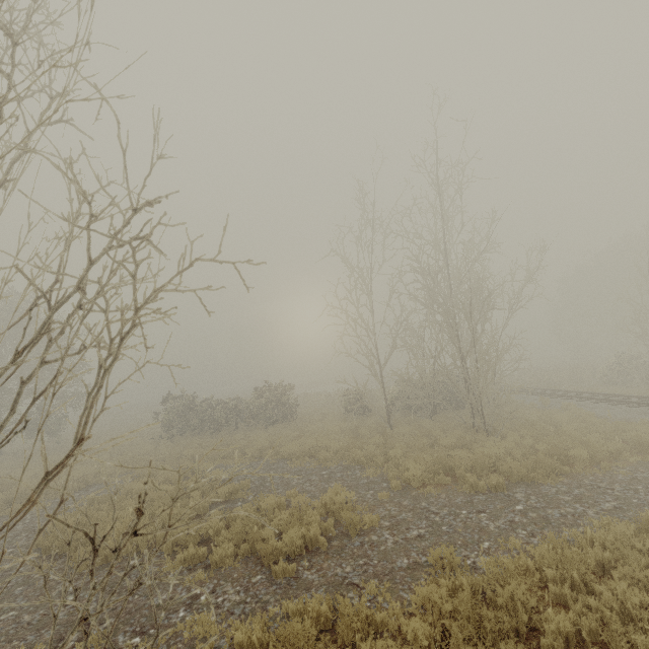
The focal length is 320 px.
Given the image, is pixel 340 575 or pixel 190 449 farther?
pixel 190 449

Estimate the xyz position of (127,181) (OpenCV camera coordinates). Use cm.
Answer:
(-225, -163, 370)

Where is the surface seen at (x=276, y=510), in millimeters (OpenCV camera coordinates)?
(-1386, 5354, 9336)

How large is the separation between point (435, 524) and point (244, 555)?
4.74 m

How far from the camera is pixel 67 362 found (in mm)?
24500

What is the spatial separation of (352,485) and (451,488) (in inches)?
131

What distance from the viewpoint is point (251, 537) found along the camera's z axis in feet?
27.3

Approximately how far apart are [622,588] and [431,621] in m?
2.84

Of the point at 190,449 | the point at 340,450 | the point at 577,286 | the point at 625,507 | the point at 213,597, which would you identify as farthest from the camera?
the point at 577,286

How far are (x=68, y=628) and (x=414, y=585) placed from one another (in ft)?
21.1

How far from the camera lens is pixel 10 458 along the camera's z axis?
22062 millimetres

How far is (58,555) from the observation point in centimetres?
880

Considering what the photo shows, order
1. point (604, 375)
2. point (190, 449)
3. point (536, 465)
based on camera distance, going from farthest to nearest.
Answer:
point (604, 375) → point (190, 449) → point (536, 465)

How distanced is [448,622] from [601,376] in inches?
1097

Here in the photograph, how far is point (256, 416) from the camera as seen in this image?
2498cm

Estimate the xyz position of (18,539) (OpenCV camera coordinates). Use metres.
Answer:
(-9.50, 6.69, 10.08)

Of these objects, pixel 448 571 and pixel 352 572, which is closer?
pixel 448 571

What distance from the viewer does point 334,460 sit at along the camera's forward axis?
14.4m

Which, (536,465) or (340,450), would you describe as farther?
(340,450)

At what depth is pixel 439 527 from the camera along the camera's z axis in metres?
8.04

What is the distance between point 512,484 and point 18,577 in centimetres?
1356

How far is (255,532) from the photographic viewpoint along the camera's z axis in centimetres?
789
